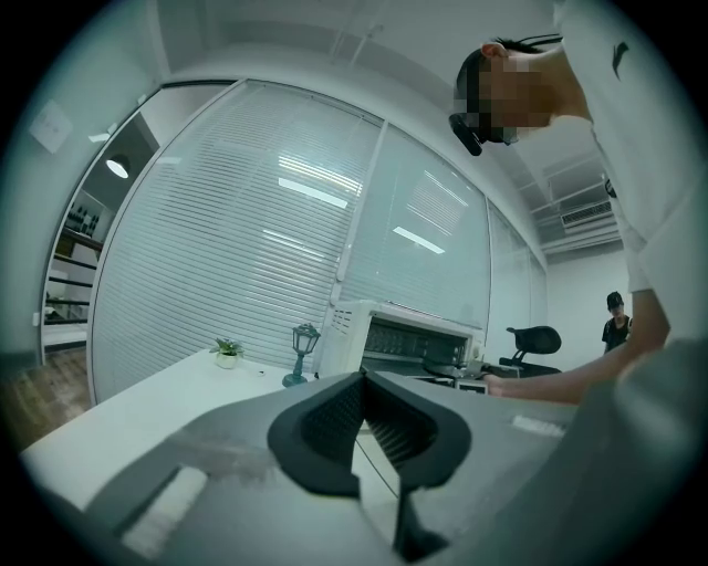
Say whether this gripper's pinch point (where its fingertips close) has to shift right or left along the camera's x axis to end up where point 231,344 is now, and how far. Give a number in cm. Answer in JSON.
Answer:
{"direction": "left", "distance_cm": 36.6}

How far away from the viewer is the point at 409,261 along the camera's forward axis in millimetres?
765

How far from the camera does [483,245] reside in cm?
102.2

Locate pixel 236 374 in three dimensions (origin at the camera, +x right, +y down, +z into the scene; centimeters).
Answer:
(-33.1, 24.7, 37.1)

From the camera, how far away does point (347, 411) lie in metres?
0.081

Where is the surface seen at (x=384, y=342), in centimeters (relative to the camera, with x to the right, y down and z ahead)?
(10.3, 20.5, 57.8)

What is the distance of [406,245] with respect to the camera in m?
0.770

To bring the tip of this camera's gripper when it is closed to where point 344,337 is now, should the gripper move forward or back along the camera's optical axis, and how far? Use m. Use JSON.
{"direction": "forward", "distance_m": 0.239}

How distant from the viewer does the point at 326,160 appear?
68.8cm

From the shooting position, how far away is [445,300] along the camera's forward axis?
2.684 ft

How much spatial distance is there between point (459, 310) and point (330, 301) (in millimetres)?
729

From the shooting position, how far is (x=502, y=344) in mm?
1021

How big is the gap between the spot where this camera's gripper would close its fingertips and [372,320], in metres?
0.228

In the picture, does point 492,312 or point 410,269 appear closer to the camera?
point 410,269

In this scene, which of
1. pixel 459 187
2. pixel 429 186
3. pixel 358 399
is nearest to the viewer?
pixel 358 399

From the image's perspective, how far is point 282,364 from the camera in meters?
0.535

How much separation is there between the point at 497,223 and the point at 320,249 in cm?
157.8

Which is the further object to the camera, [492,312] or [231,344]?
[492,312]

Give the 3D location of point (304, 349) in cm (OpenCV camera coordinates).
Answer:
(-13.9, 17.7, 42.9)

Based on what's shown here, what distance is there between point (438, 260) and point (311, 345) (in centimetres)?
75.1

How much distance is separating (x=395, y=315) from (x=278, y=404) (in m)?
0.292

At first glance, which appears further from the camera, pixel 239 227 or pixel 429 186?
pixel 429 186

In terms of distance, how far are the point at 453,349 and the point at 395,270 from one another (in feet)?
1.344

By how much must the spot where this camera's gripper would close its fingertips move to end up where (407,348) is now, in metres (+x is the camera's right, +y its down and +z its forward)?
(0.192, 0.192, 0.495)

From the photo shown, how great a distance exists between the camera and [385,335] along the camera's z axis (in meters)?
0.582

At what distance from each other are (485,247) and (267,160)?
1436mm

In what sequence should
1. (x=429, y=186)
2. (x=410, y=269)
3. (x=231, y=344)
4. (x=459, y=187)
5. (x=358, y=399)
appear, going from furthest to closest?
(x=459, y=187) → (x=429, y=186) → (x=410, y=269) → (x=231, y=344) → (x=358, y=399)
